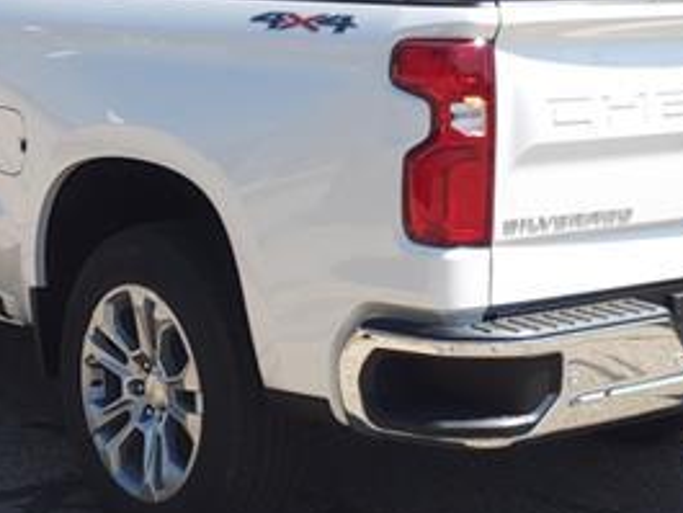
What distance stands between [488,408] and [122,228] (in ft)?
4.93

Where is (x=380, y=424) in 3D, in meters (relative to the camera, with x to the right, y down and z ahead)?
(0.09, 0.37, 3.85)

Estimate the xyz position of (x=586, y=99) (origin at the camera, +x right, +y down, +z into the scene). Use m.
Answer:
(0.55, -0.35, 3.87)

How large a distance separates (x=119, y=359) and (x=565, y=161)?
1.42 metres

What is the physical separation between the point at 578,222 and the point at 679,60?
19.0 inches

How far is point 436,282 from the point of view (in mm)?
3754

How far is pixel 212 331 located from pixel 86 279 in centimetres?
57

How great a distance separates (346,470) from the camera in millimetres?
5313

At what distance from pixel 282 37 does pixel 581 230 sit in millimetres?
825

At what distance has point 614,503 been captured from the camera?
505 cm

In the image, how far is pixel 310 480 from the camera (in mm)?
5215

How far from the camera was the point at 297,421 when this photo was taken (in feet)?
14.0

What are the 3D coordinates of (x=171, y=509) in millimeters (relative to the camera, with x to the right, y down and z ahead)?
(-437, 647, 4470)

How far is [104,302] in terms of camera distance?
15.2 ft

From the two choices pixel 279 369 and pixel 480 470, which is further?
pixel 480 470

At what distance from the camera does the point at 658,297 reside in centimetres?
409

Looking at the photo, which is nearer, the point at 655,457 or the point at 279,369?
the point at 279,369

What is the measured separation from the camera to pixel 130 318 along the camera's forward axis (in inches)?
182

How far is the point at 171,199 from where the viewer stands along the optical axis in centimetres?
475

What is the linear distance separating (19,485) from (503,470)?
1462 millimetres
